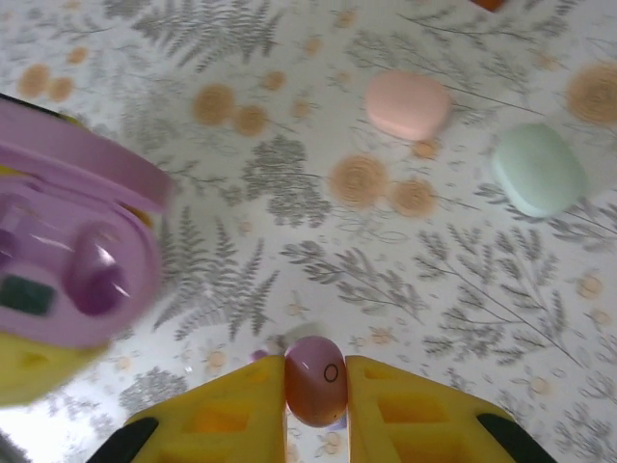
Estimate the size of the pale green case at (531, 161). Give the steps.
Actual size: about 5.9 cm
Edge pixels: (510, 129), (564, 210)
Size in the image = sqrt((564 - 510)^2 + (210 - 129)^2) = 97 px
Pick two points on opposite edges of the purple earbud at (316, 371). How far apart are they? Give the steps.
Actual size: about 2.1 cm
Edge pixels: (316, 336), (316, 426)
Size in the image = 426 - 336 = 90 px
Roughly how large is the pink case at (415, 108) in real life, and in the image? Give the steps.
Actual size: about 5.9 cm
Edge pixels: (367, 89), (445, 120)
Size in the image = sqrt((445 - 367)^2 + (120 - 89)^2) = 84 px
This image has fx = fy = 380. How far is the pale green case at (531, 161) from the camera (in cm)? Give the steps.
Distance from the camera = focal length * actual size / size in the image = 380 * 5.9 / 97 = 23.1 cm
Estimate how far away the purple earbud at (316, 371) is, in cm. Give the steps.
Distance from the camera = focal length * actual size / size in the image = 380 * 2.1 / 90 = 8.9 cm
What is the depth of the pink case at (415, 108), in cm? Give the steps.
Distance from the camera = focal length * actual size / size in the image = 380 * 5.9 / 84 = 26.7 cm
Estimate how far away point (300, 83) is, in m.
0.309
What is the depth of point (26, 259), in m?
0.097
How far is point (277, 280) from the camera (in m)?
0.277
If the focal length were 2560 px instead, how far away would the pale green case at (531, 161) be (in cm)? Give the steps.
Distance from the camera = focal length * actual size / size in the image = 2560 * 5.9 / 97 = 155.7 cm
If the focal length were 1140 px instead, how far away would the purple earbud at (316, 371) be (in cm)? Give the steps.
Distance from the camera = focal length * actual size / size in the image = 1140 * 2.1 / 90 = 26.6 cm
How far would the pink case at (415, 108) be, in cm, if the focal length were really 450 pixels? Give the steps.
Distance from the camera = focal length * actual size / size in the image = 450 * 5.9 / 84 = 31.6 cm
